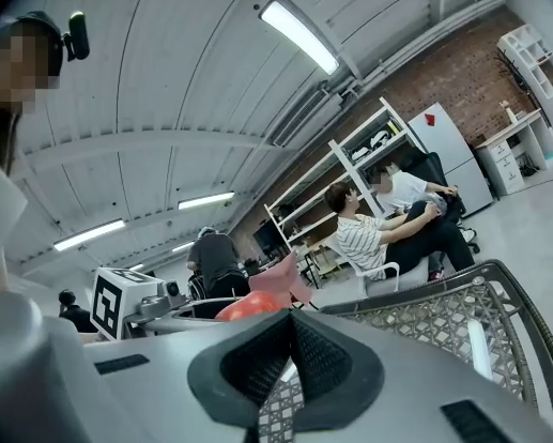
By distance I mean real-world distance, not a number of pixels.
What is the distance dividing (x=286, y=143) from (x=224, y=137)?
3.797 feet

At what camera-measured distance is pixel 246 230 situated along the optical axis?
4843 millimetres

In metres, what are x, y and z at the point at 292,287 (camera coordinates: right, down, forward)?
(0.151, 0.644, 1.501)

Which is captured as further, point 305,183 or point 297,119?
point 305,183

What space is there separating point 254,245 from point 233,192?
6.297 feet

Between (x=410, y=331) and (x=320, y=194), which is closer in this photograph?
(x=410, y=331)

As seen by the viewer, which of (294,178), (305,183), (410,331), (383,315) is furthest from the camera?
(294,178)

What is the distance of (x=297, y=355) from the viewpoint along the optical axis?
0.086 metres

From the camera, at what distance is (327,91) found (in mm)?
2141

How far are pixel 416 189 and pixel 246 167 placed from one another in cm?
292.6

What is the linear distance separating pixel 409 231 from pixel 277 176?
338.3 centimetres

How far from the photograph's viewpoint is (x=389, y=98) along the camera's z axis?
1.990 metres

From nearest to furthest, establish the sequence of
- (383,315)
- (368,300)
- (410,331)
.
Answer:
1. (410,331)
2. (383,315)
3. (368,300)

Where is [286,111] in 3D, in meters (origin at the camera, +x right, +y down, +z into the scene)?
(0.119, -1.647, 2.182)

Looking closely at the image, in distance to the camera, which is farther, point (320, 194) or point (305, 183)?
point (305, 183)

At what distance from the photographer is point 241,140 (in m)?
2.409

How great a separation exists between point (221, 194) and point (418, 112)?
3830 millimetres

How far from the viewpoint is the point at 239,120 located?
219.1 centimetres

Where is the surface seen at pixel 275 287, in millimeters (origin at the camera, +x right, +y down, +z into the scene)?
(-15, 606, 1423)

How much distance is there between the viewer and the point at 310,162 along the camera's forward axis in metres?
3.276

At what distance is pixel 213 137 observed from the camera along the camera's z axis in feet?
6.862

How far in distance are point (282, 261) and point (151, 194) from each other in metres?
2.593

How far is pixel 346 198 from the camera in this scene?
107.6cm
